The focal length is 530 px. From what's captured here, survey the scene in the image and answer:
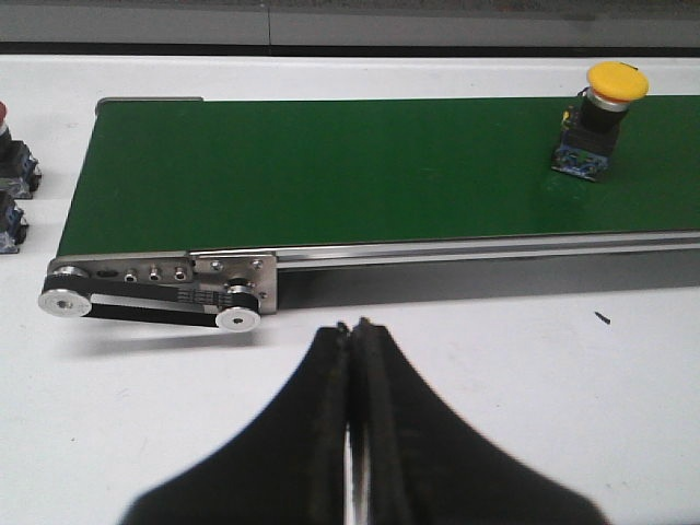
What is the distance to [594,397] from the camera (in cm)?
35.8

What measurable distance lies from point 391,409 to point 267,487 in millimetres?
26

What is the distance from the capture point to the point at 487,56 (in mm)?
627

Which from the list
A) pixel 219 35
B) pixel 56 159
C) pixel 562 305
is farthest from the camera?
pixel 219 35

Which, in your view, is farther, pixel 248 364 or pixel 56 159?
pixel 56 159

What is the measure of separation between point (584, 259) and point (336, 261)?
21.8 cm

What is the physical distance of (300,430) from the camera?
7.5 centimetres

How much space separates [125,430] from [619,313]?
0.350m

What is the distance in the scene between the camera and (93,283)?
1.012 feet

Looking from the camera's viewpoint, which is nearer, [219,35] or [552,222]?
[552,222]

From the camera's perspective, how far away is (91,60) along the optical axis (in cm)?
55.8

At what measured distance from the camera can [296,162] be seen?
383 millimetres

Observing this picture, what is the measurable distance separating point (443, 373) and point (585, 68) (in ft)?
1.431

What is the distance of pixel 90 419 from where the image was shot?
325 mm

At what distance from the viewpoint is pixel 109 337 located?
0.361 m

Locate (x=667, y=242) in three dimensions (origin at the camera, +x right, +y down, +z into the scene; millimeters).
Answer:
(218, 3, 373)

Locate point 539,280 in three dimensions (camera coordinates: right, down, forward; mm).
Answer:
(147, 33, 419)

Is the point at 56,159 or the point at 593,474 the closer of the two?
the point at 593,474

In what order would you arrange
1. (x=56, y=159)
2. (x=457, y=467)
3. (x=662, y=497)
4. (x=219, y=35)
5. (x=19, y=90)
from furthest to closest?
(x=219, y=35) > (x=19, y=90) > (x=56, y=159) > (x=662, y=497) > (x=457, y=467)

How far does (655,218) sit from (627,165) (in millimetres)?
52

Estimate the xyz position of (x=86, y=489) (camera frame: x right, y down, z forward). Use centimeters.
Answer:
(-14.7, 13.9, 30.0)

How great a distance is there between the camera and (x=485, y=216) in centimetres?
36.1

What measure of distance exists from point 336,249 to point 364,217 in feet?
0.104
